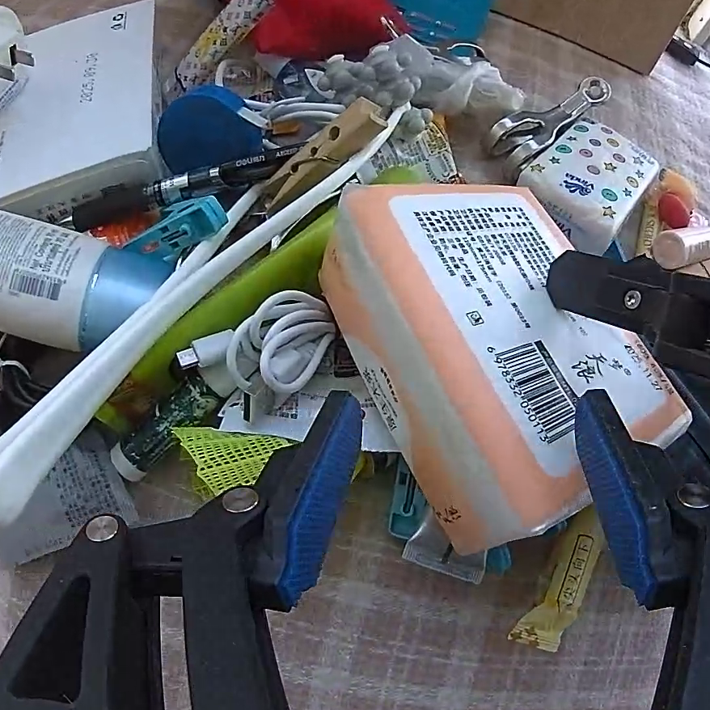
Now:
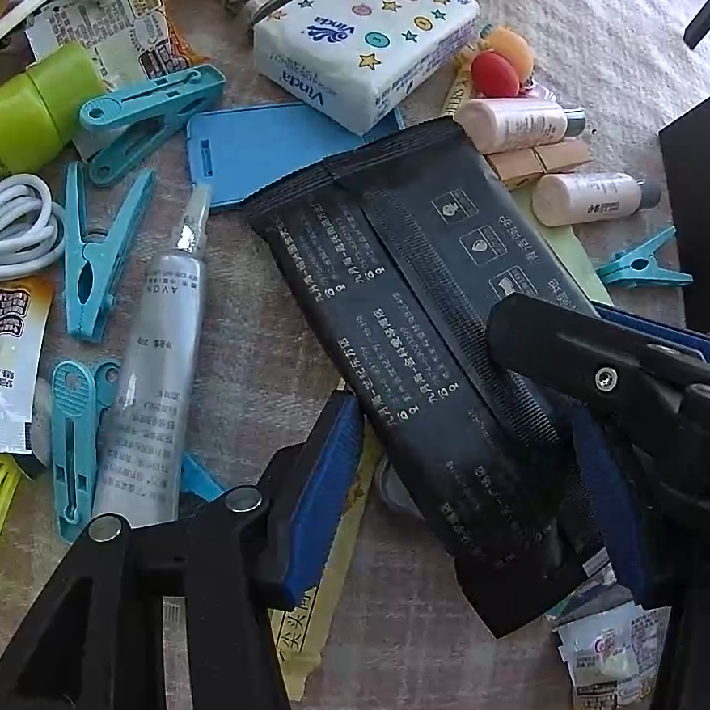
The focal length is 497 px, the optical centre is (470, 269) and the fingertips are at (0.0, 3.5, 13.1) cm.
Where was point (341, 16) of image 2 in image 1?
[582, 174]
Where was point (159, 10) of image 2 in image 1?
[447, 150]
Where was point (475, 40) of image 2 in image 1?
[656, 183]
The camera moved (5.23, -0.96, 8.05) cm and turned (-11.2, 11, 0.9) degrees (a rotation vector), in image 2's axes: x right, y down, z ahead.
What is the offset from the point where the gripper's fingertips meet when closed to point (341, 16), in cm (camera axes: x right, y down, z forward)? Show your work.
In image 1: (582, 174)
Lens distortion: too large to triangulate
Estimated depth ≈ 14.6 cm
Right of the camera ≈ -4.3 cm
Down from the camera ≈ -8.4 cm
From the fingertips = (right, down, depth) - fingertips = (-4.3, -8.4, 14.6) - (0.0, 3.5, 13.1) = (-4.3, -11.9, 1.5) cm
Between the fingers? no
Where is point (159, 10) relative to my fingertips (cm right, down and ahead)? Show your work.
In image 1: (447, 150)
Lens distortion: too large to triangulate
Estimated depth ≈ 12.9 cm
Right of the camera ≈ -10.7 cm
Down from the camera ≈ -8.9 cm
From the fingertips = (right, down, depth) - fingertips = (-10.7, -8.9, 12.9) - (0.0, 3.5, 13.1) = (-10.7, -12.4, -0.2) cm
Between the fingers? no
